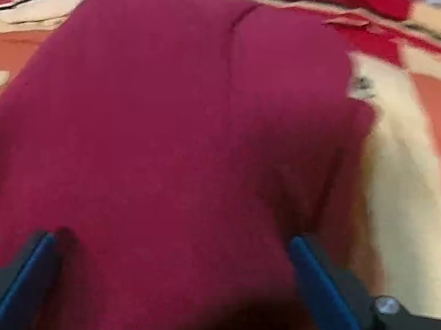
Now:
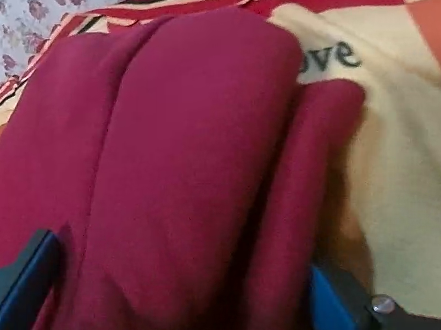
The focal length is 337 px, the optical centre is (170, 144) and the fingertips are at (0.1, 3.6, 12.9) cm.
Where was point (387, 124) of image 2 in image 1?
[384, 144]
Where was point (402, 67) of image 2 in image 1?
[400, 110]
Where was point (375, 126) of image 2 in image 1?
[375, 144]
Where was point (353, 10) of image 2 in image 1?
[369, 58]
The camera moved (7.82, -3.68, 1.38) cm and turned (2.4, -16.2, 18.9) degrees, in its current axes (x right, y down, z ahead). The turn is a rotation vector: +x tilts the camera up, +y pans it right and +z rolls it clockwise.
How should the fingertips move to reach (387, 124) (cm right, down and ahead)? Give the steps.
Same point in image 1: (384, 144)
Lens distortion: too large to triangulate
Depth by eye ≈ 11.8 cm
Right of the camera ≈ 8.9 cm
Down from the camera ≈ -0.8 cm
From the fingertips = (right, down, depth) - fingertips = (8.9, -0.8, 11.8) - (0.1, 3.6, 12.9) = (8.8, -4.4, -1.1) cm
Between the fingers? no
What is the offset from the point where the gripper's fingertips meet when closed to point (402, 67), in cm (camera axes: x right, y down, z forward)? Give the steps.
Same point in image 1: (400, 110)
Lens distortion: too large to triangulate
Depth by eye ≈ 12.5 cm
Right of the camera ≈ 10.6 cm
Down from the camera ≈ -3.5 cm
From the fingertips = (right, down, depth) - fingertips = (10.6, -3.5, 12.5) - (0.1, 3.6, 12.9) = (10.5, -7.1, -0.4) cm
Between the fingers? no
